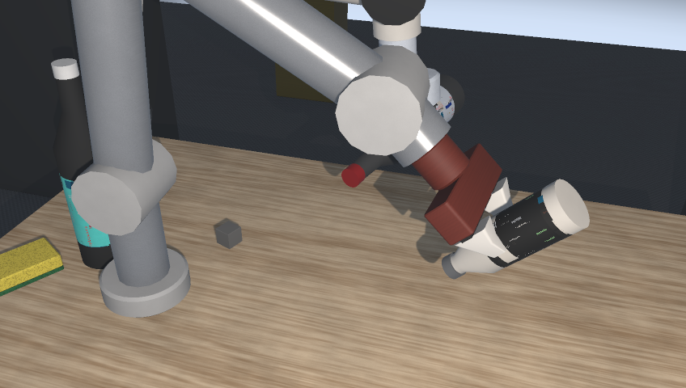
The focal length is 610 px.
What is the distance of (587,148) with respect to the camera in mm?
3298

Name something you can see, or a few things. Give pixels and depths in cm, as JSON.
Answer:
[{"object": "block", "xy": [228, 234], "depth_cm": 92.5}]

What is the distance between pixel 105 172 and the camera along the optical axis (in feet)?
2.299

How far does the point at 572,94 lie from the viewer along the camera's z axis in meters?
3.929

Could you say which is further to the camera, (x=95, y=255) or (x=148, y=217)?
(x=95, y=255)

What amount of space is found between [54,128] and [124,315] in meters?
2.045

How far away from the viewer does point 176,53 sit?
448.5 cm

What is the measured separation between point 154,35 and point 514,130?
6.533 feet

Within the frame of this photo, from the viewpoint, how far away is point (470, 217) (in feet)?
2.073

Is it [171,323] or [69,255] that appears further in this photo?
[69,255]

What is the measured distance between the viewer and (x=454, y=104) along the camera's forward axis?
101.9cm

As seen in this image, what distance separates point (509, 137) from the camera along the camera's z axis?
3392 mm

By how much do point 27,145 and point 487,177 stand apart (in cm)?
251.3

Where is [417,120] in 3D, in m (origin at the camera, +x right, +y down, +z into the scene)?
(0.075, -0.074, 0.622)

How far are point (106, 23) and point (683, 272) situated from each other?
33.49 inches

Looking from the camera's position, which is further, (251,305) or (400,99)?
(251,305)

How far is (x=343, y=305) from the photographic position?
0.835 m

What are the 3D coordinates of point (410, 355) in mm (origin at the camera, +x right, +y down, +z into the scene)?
(84, 201, 761)
